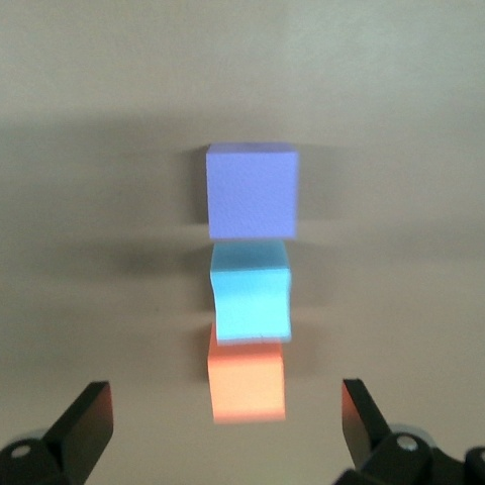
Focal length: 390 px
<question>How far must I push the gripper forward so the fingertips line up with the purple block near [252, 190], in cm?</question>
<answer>Roughly 10.0 cm.</answer>
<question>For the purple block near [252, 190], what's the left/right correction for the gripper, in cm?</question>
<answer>1.1 cm right.</answer>
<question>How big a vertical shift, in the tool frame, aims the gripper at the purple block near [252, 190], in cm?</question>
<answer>8.3 cm up.</answer>
